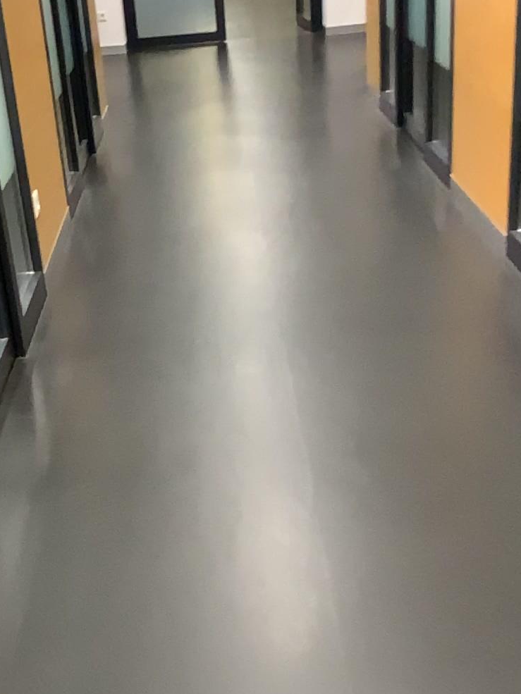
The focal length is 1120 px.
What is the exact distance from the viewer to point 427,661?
2.14 meters

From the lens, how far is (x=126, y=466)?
2973 mm

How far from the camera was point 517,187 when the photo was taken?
14.1 ft

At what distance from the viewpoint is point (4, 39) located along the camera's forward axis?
4.06 metres

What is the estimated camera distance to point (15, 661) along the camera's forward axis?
2.21 meters

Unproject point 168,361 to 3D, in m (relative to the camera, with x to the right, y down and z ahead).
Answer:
(-0.30, 0.05, 3.66)

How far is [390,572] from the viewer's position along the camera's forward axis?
2430mm

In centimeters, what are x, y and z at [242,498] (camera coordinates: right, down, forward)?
(-4, 38, 277)

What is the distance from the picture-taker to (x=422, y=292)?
162 inches

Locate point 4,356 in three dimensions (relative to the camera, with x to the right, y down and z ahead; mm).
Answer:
(-843, 29, 3685)

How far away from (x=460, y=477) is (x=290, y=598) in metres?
0.65

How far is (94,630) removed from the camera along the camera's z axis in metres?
2.30

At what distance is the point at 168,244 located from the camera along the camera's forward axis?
4.85 meters
